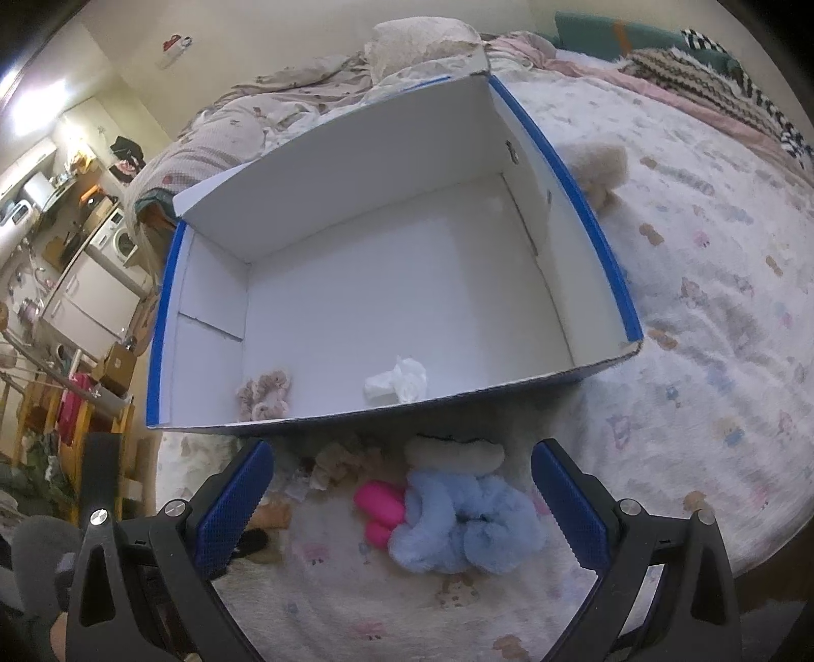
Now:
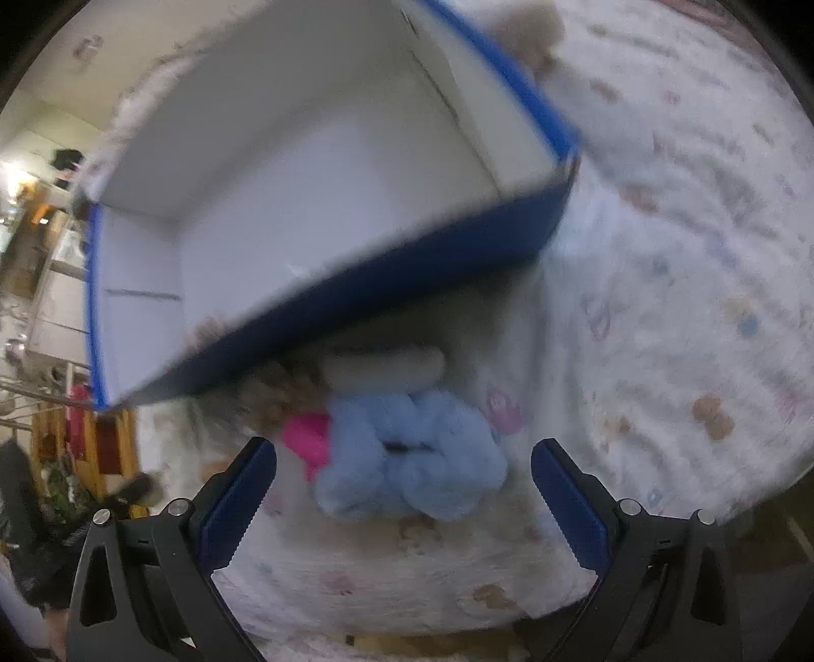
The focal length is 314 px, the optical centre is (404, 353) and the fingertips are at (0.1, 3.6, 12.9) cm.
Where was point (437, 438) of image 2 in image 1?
[498, 512]
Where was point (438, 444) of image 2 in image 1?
[499, 517]
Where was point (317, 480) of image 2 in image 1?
[392, 536]
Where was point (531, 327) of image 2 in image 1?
[571, 435]
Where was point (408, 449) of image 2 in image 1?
[469, 520]
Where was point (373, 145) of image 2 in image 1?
[462, 259]
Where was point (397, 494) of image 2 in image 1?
[457, 553]
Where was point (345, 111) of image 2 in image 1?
[437, 215]
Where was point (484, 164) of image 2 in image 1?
[555, 305]
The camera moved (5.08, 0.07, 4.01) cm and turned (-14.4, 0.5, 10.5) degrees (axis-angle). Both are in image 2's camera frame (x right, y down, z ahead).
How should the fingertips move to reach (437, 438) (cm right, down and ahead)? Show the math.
Same point in image 1: (498, 512)
Lens distortion: too large to triangulate
Depth ≈ 13.9 cm
Right of the camera = (x − centre x) × depth ÷ focal length = (437 − 404) × 13.9 ÷ 314 = 1.5 cm
Down from the camera = (y − centre y) × depth ÷ focal length = (438 − 353) × 13.9 ÷ 314 = 3.8 cm
From the fingertips = (right, down, depth) − fingertips = (1.5, 3.8, 13.9) − (0.1, 3.6, 12.9) = (1.4, 0.2, 1.0) cm
Between the fingers? maybe
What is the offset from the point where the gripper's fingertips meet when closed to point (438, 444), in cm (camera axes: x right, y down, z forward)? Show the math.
Same point in image 1: (499, 517)
Lens distortion: too large to triangulate
Depth ≈ 13.6 cm
Right of the camera ≈ 1.5 cm
Down from the camera ≈ 4.1 cm
From the fingertips = (right, down, depth) − fingertips = (1.5, 4.1, 13.6) − (0.1, 3.6, 12.9) = (1.4, 0.5, 0.7) cm
Between the fingers? maybe
